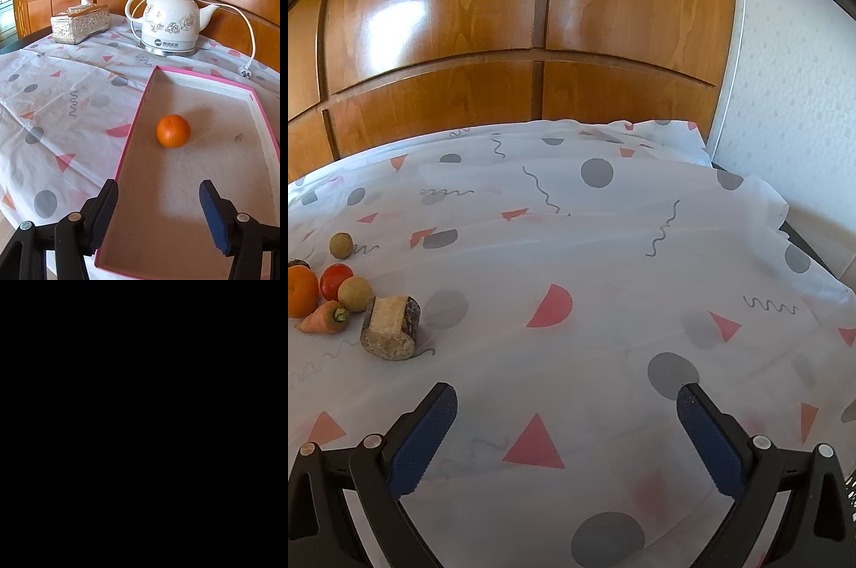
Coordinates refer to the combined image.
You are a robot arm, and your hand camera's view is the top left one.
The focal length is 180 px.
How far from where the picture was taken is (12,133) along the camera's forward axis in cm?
21.1

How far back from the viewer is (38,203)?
0.156 metres

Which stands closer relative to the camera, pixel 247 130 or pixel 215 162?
pixel 215 162

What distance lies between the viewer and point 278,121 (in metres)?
0.259

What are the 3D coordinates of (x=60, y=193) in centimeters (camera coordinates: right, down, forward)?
(-8.4, 5.6, 16.4)

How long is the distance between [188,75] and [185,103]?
60mm

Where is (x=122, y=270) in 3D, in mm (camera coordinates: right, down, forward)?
(-18, 106, 114)

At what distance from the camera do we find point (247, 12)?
311 millimetres

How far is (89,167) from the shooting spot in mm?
186

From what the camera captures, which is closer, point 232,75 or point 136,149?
point 136,149

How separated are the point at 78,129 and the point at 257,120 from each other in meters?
0.269

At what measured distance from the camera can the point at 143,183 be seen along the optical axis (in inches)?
6.88

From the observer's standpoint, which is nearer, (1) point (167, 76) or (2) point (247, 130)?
(2) point (247, 130)

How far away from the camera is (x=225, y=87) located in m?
0.276

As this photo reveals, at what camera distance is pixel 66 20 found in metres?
0.374

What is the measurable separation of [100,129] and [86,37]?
1.268 feet

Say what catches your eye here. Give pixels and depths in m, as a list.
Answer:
- orange [173, 131]: 0.184 m
- shallow pink-rimmed box [247, 170]: 0.186 m
- white electric kettle [171, 20]: 0.315 m
- silver tissue box [80, 24]: 0.399 m

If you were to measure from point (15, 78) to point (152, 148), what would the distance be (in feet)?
1.187
